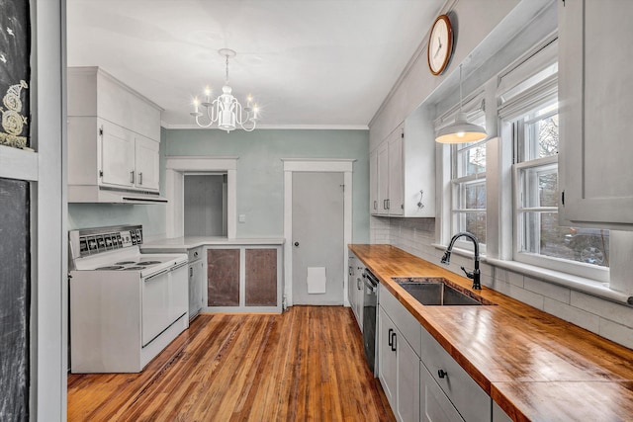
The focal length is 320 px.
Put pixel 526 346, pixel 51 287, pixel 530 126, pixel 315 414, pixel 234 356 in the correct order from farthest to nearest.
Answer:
1. pixel 234 356
2. pixel 315 414
3. pixel 530 126
4. pixel 526 346
5. pixel 51 287

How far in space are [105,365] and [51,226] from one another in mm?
2636

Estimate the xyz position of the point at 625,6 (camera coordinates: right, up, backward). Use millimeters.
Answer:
(778, 515, -814)

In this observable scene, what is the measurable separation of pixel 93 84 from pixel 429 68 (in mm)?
2806

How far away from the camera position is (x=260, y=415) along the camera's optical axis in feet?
7.20

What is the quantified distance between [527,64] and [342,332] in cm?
304

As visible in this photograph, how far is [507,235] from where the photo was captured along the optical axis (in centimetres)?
188

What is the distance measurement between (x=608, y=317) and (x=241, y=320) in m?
3.64

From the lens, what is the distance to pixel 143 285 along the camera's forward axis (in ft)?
9.36

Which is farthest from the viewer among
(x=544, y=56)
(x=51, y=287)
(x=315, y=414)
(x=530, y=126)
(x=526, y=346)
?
(x=315, y=414)

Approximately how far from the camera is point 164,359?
3021 millimetres

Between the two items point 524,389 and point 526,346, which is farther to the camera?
point 526,346

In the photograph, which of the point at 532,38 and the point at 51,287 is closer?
the point at 51,287

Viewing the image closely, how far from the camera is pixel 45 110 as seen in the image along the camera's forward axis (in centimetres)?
77

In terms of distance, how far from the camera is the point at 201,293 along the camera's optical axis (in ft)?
13.9

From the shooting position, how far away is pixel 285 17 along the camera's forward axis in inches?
81.5

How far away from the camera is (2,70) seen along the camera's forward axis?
0.67 metres

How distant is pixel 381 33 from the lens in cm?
224

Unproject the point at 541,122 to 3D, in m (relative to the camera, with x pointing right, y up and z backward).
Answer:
(1.20, 0.47, -1.72)

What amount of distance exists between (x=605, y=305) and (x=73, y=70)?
152 inches

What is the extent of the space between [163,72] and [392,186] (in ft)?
7.94

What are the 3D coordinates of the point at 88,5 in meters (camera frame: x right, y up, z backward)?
(-1.39, 1.26, -1.97)

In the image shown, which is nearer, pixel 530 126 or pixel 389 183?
pixel 530 126
